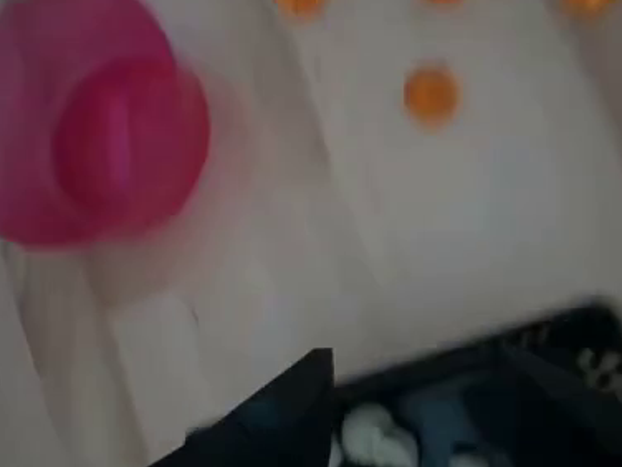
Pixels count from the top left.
Prompt: Alignment check: must the pink bowl @ <80, 118> move left or right in the picture to be in line with the fixed gripper?
Response: Right

Prompt: Based on the image, should the gripper go right or left to steer clear of the orange Halloween decoration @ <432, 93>?
Response: Left

Prompt: If the goal is to widen the gap to the orange Halloween decoration, should the gripper travel up or down in the image?
Response: Down

